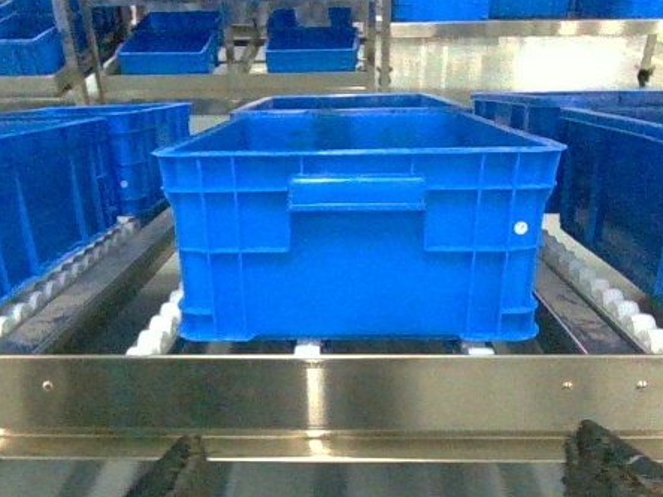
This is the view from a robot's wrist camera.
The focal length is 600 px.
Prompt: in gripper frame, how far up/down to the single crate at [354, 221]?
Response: The gripper should go 8.8 cm down.

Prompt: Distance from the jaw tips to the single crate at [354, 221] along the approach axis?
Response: 36.6 cm along the approach axis.

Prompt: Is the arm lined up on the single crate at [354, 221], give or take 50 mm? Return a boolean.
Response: False

